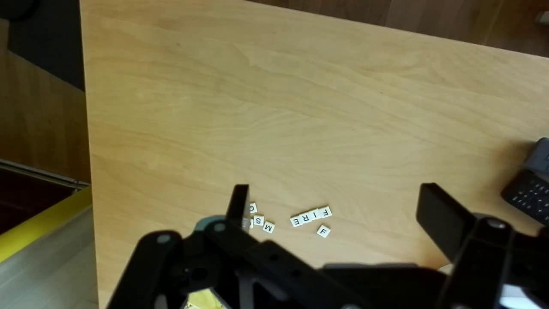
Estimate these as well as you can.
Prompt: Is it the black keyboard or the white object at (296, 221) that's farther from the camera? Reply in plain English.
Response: The white object, it's more distant.

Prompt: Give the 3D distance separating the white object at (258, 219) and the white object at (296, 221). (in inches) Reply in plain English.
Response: Around 2.9 inches.

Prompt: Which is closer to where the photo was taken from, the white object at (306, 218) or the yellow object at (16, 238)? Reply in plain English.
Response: The nearer one is the white object.

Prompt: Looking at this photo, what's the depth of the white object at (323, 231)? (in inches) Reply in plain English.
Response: The camera is 22.8 inches from the white object at (323, 231).

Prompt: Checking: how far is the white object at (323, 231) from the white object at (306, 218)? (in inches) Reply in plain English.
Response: About 1.6 inches apart.

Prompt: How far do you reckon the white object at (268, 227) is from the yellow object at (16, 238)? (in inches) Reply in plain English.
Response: Best guess: 31.4 inches.

